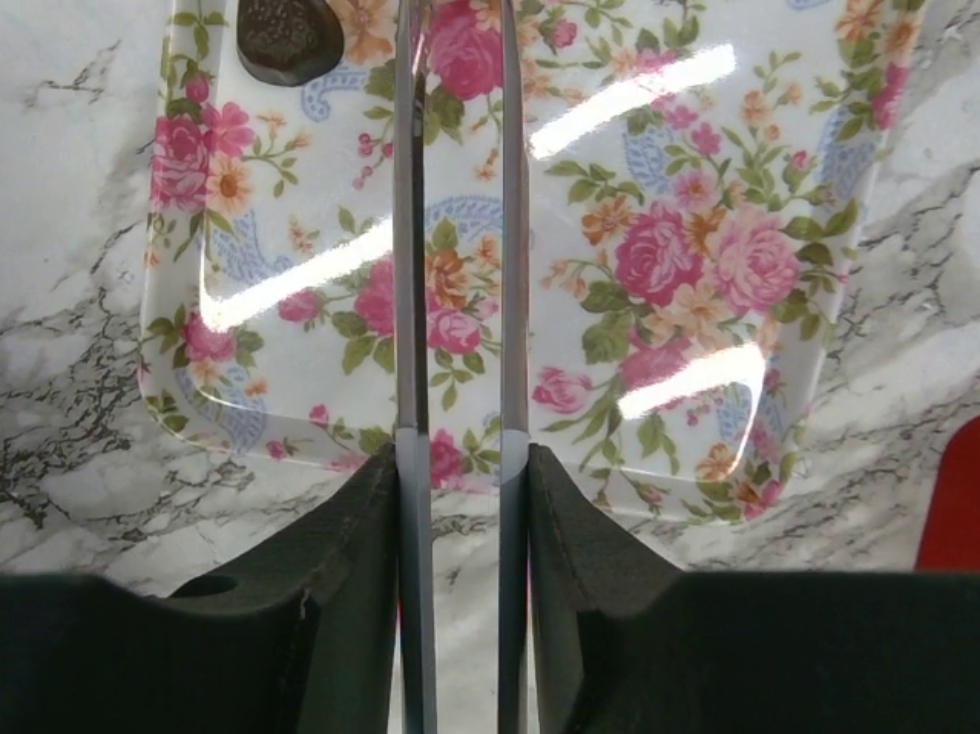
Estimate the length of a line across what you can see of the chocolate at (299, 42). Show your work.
True size ≈ 3.0 cm
Edge pixels: (236, 42), (344, 42)
Apparent size = 344 − 236 = 108 px
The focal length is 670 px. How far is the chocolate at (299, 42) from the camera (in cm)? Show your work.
Depth = focal length × true size ÷ apparent size = 670 × 3.0 ÷ 108 = 18.6 cm
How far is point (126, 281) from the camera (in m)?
0.211
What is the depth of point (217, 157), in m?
0.202
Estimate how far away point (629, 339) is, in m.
0.224
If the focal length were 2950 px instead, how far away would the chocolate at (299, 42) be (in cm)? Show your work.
Depth = focal length × true size ÷ apparent size = 2950 × 3.0 ÷ 108 = 81.9 cm
